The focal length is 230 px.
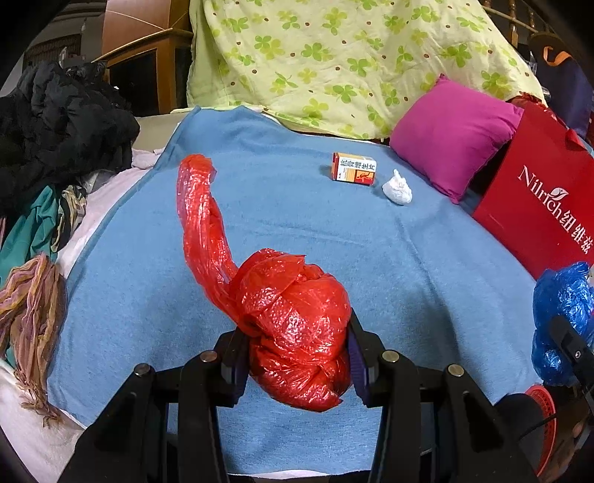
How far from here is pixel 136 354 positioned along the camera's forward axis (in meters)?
0.176

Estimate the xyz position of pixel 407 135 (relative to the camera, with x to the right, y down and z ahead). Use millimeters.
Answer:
(333, -359, 553)

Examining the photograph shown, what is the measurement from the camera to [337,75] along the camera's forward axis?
2.373 feet

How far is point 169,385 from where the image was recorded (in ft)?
0.209

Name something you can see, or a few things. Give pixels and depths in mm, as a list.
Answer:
- crumpled red plastic bag (293, 327): 86 mm
- blue blanket (408, 260): 292 mm
- white paper wad (397, 191): 368 mm
- small medicine box (355, 168): 403 mm

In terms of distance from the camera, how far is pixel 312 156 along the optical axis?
0.518 m

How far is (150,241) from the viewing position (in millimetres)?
281

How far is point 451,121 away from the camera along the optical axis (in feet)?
1.347

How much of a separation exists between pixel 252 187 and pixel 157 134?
45.4 cm

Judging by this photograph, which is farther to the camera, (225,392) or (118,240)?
(118,240)

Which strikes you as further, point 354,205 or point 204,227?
point 354,205

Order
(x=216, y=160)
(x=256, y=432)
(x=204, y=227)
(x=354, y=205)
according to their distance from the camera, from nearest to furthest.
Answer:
1. (x=204, y=227)
2. (x=256, y=432)
3. (x=354, y=205)
4. (x=216, y=160)

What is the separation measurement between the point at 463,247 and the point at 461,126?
327 millimetres

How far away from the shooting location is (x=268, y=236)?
0.308m

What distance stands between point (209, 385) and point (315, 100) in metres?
0.930

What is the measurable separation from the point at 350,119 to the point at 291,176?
0.538m

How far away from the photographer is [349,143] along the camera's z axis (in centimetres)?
65.2

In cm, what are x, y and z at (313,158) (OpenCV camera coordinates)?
(4.0, -23.1, 51.1)
